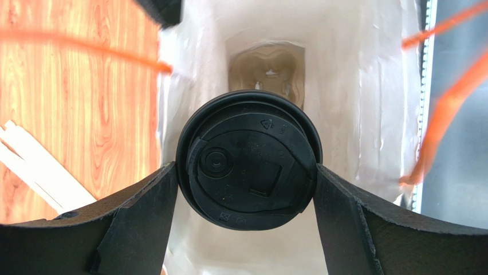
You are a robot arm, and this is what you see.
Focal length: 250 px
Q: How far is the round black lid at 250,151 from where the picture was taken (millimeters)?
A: 131 mm
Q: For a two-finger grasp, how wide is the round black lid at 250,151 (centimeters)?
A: 8.2 cm
